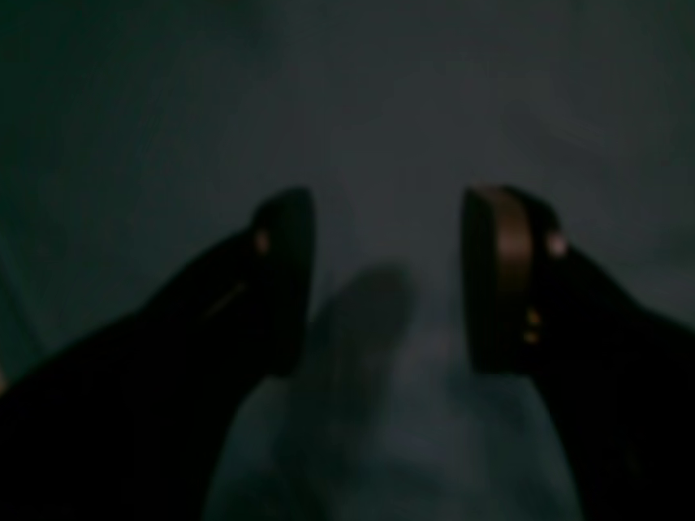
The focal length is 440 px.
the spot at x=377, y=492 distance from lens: 178 mm
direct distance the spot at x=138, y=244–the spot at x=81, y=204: 29 mm
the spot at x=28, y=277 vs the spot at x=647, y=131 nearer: The spot at x=647, y=131
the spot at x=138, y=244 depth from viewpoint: 188 mm
